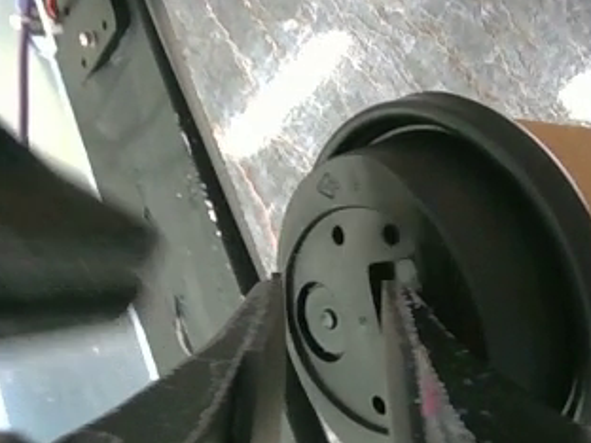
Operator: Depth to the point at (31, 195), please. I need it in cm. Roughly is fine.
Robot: 14 cm
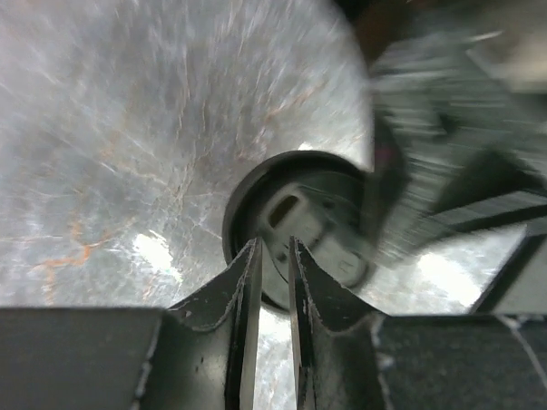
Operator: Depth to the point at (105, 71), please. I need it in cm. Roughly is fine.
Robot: 23 cm
